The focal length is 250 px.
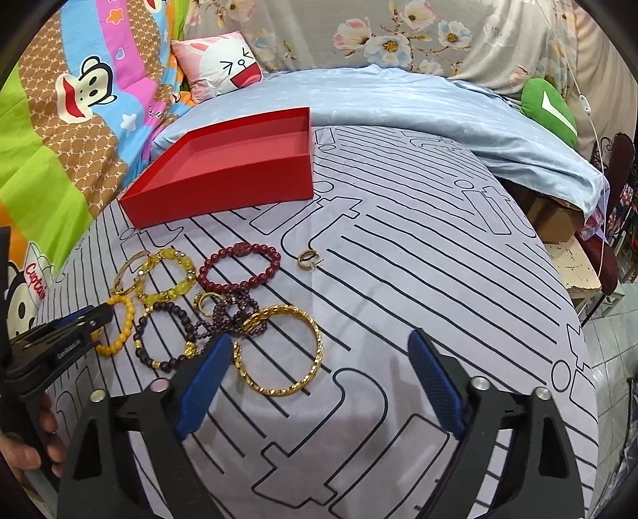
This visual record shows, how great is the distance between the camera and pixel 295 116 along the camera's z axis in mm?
377

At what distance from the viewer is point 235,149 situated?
0.377m

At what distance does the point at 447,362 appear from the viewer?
0.268 feet

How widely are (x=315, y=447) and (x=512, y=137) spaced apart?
61.3cm

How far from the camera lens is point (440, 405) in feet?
0.239

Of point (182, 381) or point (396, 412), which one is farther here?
point (396, 412)

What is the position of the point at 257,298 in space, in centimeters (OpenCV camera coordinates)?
(-4.6, 2.2, 17.8)

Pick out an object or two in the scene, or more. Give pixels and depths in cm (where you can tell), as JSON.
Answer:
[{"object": "gold chain bangle", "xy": [279, 351]}, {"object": "grey sheet", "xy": [419, 248], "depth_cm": 19.3}]

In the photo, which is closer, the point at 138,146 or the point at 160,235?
the point at 160,235

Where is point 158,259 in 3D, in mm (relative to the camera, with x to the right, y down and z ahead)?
(-165, -10, 213)

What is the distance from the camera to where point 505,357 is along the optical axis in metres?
0.124

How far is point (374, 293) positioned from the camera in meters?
0.170

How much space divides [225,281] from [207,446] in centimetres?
12.7

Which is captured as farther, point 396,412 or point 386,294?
point 386,294

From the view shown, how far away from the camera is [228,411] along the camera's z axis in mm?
124

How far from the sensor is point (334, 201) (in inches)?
9.64

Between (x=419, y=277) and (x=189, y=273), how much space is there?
0.187 m

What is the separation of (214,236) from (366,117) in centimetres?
36.1
